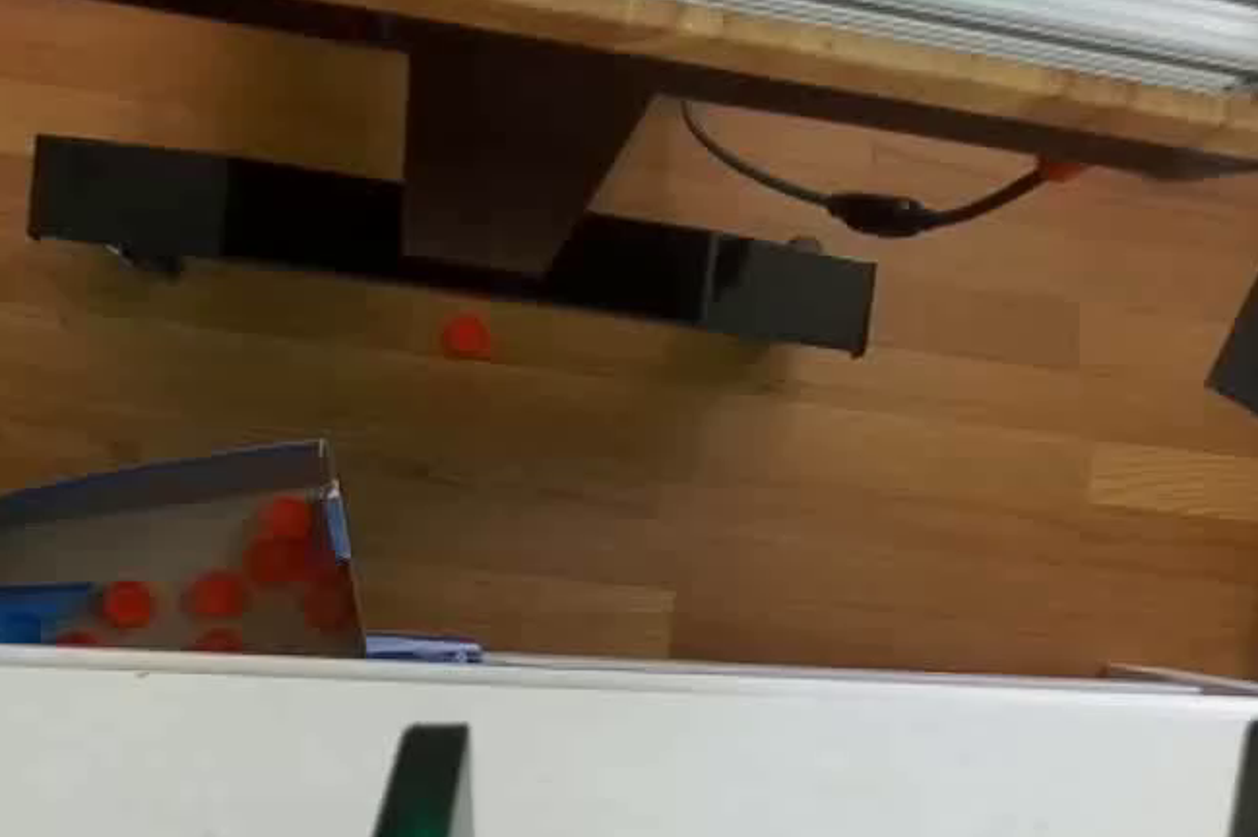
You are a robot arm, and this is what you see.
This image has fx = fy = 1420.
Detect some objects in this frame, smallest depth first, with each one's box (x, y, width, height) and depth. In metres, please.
- red round token: [184, 570, 66, 50], 0.920 m
- red round token: [97, 581, 60, 49], 0.921 m
- red round token: [244, 539, 66, 46], 0.923 m
- red round token: [256, 496, 58, 45], 0.929 m
- red round token: [300, 574, 55, 58], 0.941 m
- black power cable: [678, 101, 404, 137], 0.942 m
- red round token: [440, 314, 52, 46], 1.188 m

